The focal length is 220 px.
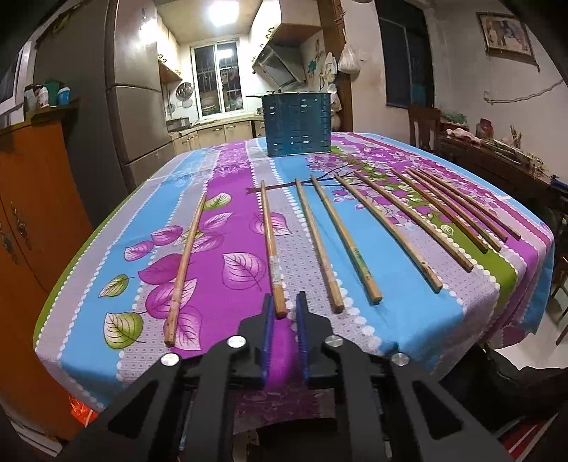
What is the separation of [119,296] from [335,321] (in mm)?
176

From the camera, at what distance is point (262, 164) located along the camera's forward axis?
15.98 inches

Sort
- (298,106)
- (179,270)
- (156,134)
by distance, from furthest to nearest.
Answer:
(156,134), (298,106), (179,270)

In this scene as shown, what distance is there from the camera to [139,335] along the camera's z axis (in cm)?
11.7

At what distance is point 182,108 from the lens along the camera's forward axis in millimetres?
2707

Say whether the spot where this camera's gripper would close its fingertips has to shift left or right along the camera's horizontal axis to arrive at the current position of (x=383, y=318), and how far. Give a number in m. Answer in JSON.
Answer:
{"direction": "right", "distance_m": 0.062}

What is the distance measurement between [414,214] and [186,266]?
234mm

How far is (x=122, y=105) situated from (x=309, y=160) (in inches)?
32.21

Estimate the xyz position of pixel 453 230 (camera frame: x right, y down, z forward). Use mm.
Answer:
(184, -12, 184)

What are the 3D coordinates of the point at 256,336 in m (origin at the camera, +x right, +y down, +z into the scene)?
(-0.011, 0.039, 0.085)

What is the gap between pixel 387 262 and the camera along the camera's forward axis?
0.16 meters

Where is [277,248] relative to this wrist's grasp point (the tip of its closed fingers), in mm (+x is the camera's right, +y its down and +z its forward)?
(-5, -29, 54)

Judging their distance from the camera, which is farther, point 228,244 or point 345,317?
point 228,244

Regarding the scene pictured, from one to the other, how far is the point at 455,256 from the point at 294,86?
2.72m

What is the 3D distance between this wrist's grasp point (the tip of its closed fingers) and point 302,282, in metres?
0.03

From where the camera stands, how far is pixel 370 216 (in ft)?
0.71

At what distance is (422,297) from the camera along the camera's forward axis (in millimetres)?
126

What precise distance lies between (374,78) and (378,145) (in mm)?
1361

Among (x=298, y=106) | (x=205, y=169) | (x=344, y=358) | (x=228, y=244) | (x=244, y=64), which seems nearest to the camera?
(x=344, y=358)

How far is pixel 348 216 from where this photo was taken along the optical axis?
0.22 metres

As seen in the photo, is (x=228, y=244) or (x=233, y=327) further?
(x=228, y=244)

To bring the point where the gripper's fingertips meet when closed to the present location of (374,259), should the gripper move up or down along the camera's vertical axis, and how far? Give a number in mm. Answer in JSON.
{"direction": "up", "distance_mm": 21}

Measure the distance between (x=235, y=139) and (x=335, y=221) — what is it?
312.5cm

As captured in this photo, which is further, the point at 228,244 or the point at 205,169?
the point at 205,169

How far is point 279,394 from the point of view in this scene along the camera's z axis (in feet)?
0.32

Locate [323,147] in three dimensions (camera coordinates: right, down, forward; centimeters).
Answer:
(9.1, -21.3, 45.3)

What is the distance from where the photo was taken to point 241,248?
0.624ft
